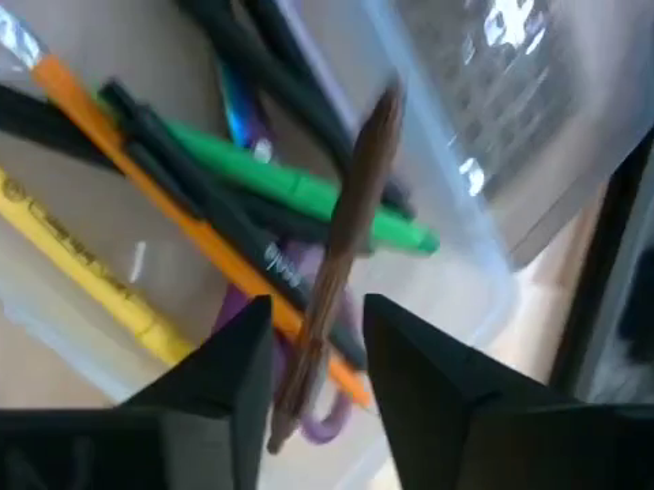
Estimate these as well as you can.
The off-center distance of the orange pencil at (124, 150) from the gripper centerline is 5.7 centimeters left.
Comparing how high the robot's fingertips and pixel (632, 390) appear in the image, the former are higher.
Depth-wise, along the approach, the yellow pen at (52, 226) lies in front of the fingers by 3.2 centimeters.
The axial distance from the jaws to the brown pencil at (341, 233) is 0.7 centimeters.
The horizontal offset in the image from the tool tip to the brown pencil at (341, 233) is 0.3 centimeters right.
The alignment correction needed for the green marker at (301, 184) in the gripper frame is 0.5 centimeters left and 2.3 centimeters up.
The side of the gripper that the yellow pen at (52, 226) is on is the left.
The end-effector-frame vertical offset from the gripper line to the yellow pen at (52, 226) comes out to 1.4 centimeters up.
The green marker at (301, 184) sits 15.0 centimeters from the camera.
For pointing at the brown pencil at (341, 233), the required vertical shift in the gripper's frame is up.
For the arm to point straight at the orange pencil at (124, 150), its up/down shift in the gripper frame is 3.7 centimeters up.
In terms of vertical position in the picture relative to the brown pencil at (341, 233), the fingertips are further down.
